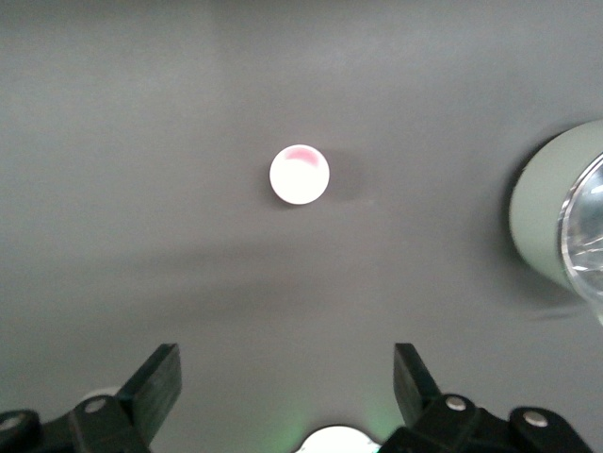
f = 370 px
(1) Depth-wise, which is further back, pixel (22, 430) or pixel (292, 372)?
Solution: pixel (292, 372)
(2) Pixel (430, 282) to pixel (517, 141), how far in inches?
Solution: 9.9in
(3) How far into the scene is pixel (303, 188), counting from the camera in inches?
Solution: 21.4in
